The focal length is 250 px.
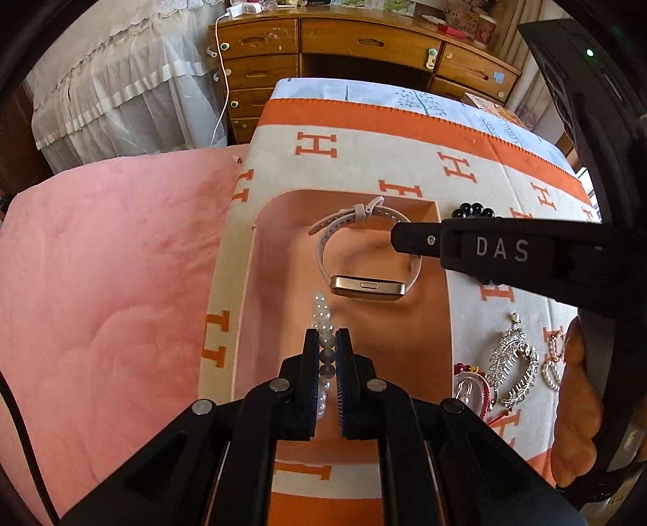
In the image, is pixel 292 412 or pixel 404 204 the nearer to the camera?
pixel 292 412

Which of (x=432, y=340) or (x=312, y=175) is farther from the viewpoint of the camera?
(x=312, y=175)

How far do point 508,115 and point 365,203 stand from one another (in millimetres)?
868

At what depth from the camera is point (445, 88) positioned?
0.661m

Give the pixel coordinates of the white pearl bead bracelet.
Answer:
(322, 314)

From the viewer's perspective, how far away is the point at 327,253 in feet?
0.665

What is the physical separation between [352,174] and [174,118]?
1055 millimetres

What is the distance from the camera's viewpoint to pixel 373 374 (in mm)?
87

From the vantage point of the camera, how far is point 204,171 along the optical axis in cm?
41.0

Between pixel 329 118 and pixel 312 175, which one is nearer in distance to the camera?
pixel 312 175

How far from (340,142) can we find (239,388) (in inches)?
10.41

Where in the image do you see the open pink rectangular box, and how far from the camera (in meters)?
(259, 308), 0.169 meters

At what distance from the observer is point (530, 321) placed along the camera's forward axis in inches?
7.23

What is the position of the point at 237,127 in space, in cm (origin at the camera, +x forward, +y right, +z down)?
(98.0, -40.0, -69.5)

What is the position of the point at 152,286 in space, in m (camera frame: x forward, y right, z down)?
(0.326, -0.267, 0.019)

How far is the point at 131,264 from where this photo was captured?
33.8 centimetres

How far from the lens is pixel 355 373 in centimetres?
8.8

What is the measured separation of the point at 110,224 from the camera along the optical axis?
1.204 ft

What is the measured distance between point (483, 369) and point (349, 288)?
14.1cm

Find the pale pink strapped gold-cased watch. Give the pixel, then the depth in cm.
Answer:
(366,259), 20.1 cm
